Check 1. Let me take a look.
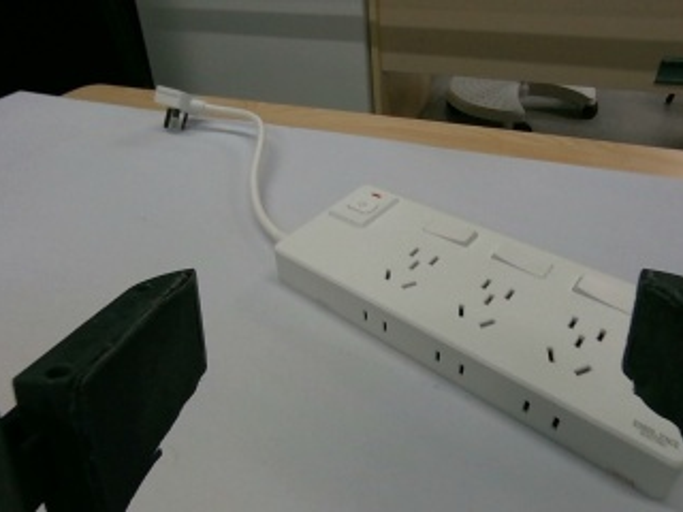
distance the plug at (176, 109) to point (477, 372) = 39.5 centimeters
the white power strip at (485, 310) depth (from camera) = 21.3 centimeters
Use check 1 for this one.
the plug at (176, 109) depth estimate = 46.2 centimeters
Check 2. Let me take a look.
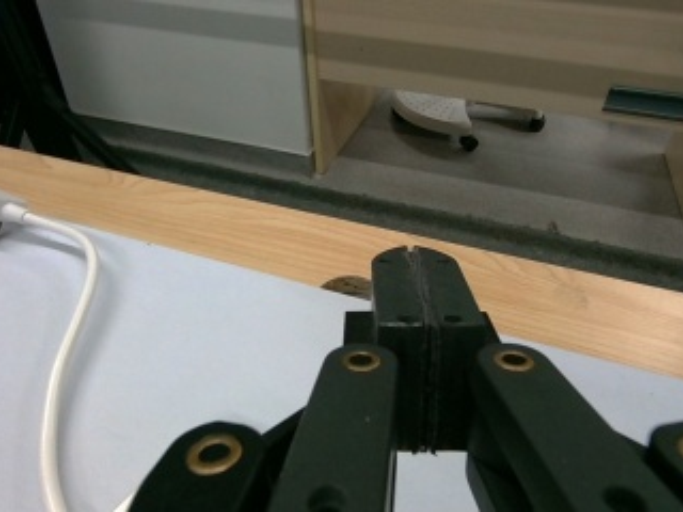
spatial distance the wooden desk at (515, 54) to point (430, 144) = 62.8 centimeters
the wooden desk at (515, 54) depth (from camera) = 113.3 centimeters
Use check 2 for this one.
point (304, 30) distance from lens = 127.2 centimeters
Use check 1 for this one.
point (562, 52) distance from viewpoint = 123.5 centimeters
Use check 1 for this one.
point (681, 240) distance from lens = 27.5 centimeters
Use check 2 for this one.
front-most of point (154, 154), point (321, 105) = Point (321, 105)
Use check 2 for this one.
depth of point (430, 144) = 174.9 centimeters
